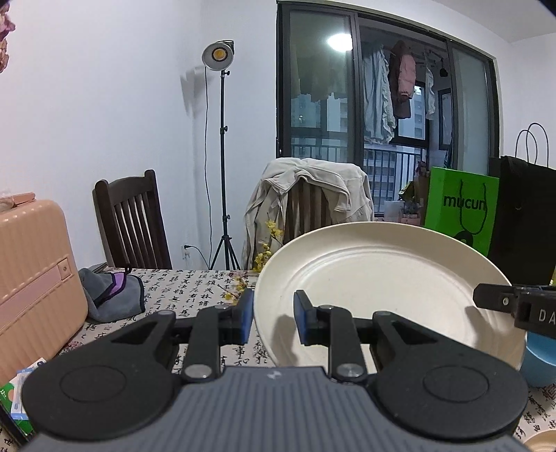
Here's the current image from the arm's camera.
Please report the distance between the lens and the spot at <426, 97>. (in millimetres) 2340 millimetres
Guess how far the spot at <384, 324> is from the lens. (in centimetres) 8.5 centimetres
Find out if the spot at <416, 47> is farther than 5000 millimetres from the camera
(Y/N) N
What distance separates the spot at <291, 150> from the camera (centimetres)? 193.0 centimetres
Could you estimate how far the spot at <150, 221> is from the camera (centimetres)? 101.3 centimetres
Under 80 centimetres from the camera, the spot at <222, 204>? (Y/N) N
